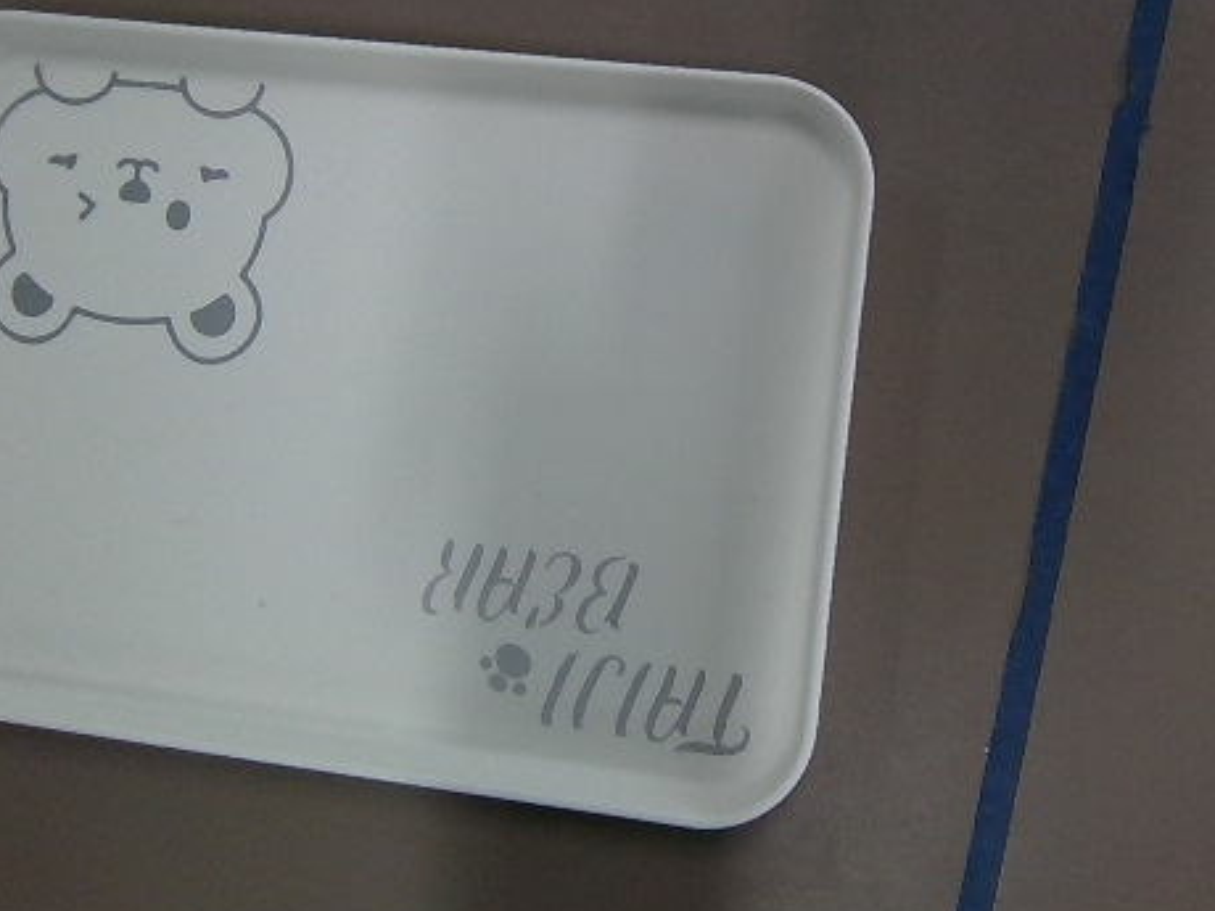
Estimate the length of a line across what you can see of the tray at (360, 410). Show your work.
Actual size ≈ 22.5 cm
Opposite edges: (322, 768), (398, 46)
Size in pixels = √((398 - 322)² + (768 - 46)²) = 726 px
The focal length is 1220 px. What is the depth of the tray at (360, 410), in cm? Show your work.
Distance = focal length · actual size / size in pixels = 1220 · 22.5 / 726 = 37.8 cm
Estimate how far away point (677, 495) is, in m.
0.372
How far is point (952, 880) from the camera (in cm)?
36.2
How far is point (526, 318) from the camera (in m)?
0.378
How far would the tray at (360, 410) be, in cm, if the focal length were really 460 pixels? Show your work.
Distance = focal length · actual size / size in pixels = 460 · 22.5 / 726 = 14.3 cm
